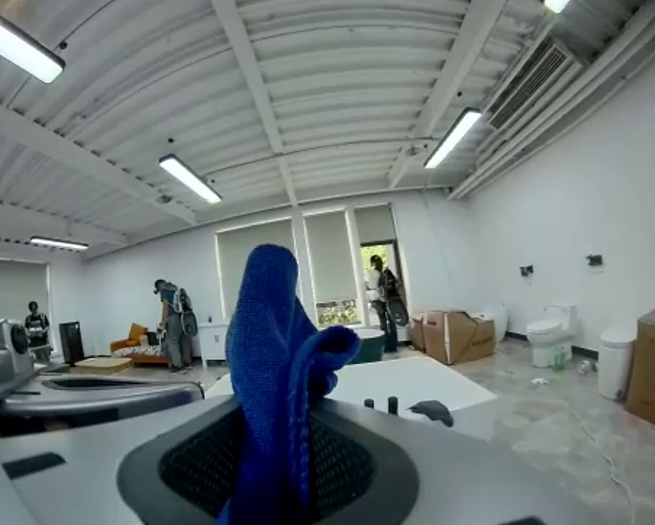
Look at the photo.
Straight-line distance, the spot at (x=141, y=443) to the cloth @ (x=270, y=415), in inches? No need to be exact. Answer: around 2 in
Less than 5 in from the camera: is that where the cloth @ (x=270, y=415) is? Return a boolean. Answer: true
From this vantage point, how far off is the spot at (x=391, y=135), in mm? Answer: around 2587 mm
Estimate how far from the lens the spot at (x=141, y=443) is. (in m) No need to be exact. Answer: around 0.04 m
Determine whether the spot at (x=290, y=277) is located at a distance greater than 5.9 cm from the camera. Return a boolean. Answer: true
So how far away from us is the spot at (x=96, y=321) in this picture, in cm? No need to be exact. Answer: around 305 cm
